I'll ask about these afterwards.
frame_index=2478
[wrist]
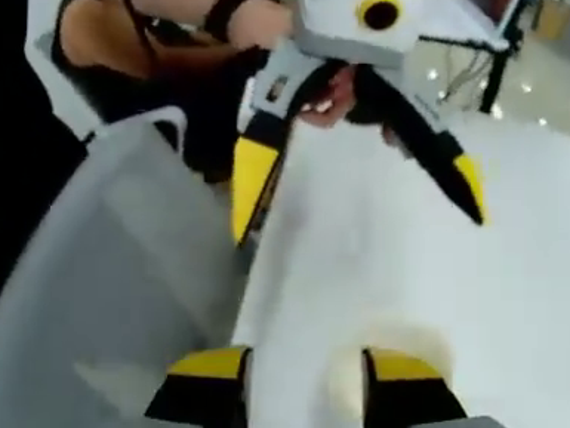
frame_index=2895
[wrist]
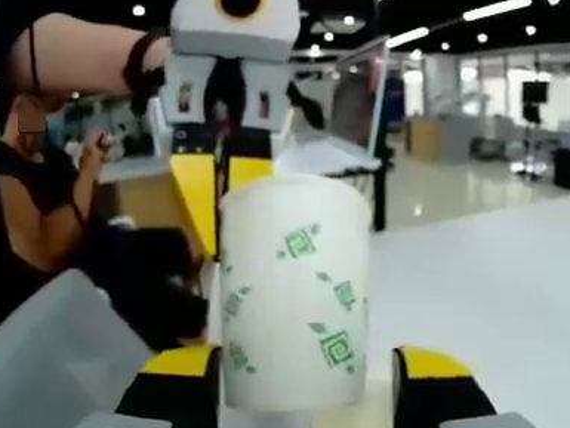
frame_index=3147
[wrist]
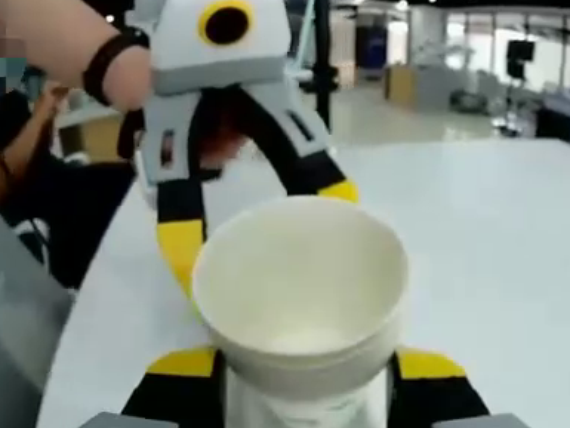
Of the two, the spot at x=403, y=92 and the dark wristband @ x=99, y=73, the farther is the spot at x=403, y=92.
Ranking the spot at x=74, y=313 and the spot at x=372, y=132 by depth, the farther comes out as the spot at x=372, y=132.
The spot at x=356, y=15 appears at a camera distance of four thousand seven hundred eighty-four millimetres.
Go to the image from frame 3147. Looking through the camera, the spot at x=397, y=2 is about four thousand five hundred twenty-six millimetres away.
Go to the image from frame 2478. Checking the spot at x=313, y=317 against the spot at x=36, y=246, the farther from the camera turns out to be the spot at x=313, y=317.
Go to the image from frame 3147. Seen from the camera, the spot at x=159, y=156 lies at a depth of one hundred forty-nine millimetres.
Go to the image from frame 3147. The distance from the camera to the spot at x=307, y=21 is four hundred fifty-five millimetres.
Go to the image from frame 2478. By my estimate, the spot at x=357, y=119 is four hundred seventy-four millimetres from the camera.
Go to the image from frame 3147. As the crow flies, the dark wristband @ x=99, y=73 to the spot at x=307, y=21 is three hundred seventy-two millimetres.
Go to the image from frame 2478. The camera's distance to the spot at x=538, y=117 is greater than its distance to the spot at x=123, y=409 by one thousand six hundred eighty-five millimetres.
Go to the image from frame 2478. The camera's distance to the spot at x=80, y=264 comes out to two hundred six millimetres.
